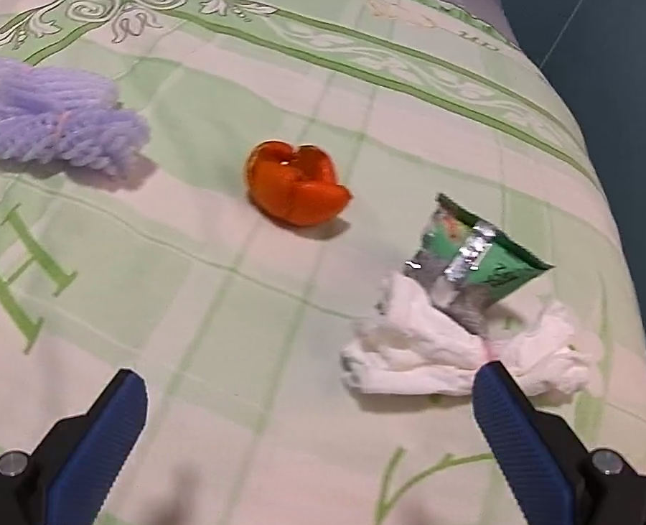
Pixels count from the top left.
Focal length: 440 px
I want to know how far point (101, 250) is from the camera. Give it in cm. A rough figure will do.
23 cm
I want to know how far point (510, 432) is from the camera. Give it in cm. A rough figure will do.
9 cm
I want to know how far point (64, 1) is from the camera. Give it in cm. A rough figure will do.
38 cm
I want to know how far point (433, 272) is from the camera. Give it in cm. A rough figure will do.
23 cm
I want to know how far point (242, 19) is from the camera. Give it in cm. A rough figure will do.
43 cm
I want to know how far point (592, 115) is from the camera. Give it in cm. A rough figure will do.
106 cm
